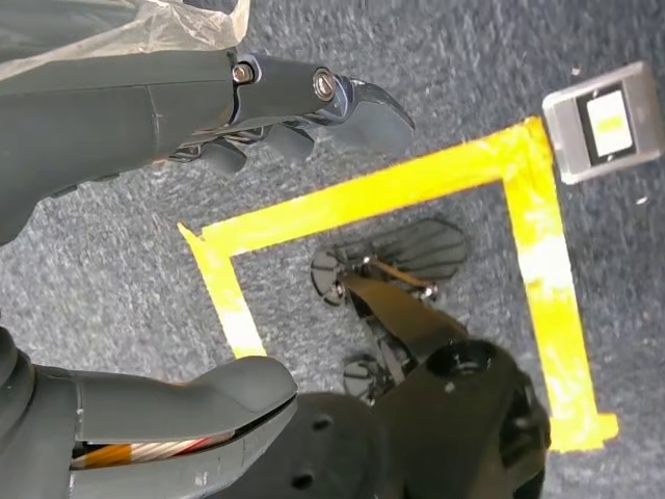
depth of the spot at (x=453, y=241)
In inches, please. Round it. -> 27 in
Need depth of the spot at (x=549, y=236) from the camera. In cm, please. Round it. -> 67 cm
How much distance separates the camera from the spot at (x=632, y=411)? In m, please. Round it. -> 0.72 m
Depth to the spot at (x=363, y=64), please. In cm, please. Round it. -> 64 cm
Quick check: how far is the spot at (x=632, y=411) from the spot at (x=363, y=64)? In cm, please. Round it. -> 66 cm
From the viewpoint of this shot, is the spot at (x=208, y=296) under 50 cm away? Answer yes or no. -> no
